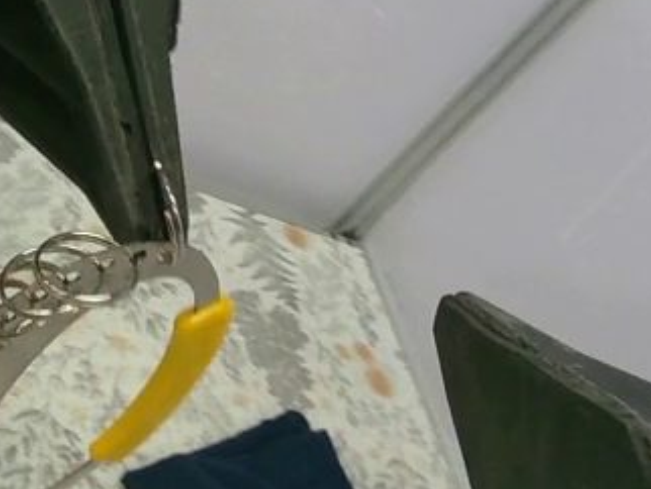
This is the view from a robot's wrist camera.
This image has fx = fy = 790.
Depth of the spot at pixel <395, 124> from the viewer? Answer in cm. ~104.7 cm
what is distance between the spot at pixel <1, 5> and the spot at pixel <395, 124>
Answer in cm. ~88.2 cm
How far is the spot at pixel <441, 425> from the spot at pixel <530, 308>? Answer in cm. ~16.8 cm
